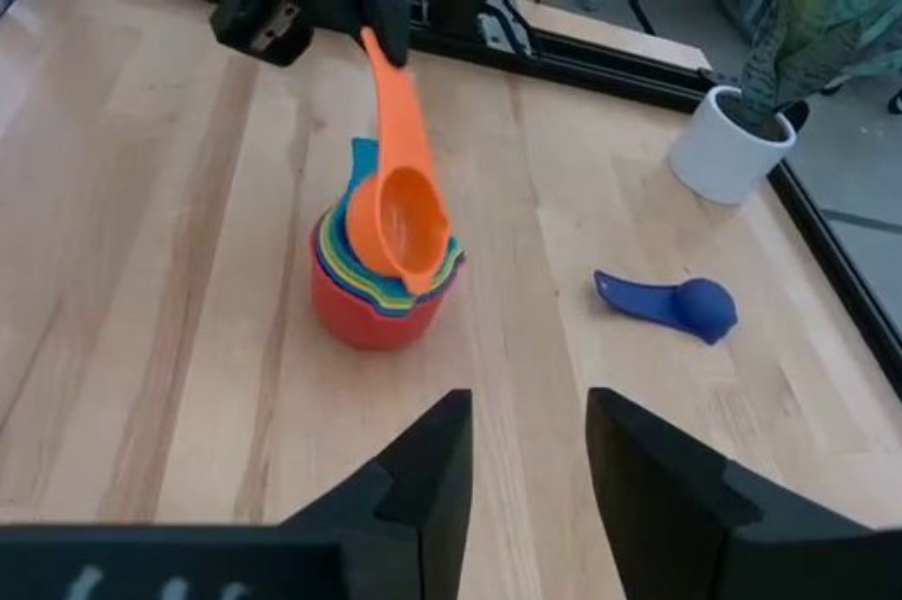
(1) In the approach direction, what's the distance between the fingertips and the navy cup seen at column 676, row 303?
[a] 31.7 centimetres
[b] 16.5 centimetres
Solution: [a] 31.7 centimetres
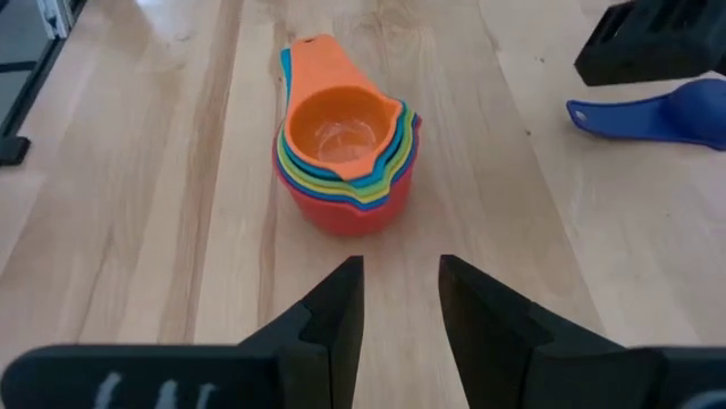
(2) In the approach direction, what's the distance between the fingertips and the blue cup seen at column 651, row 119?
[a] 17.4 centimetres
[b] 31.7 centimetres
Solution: [a] 17.4 centimetres
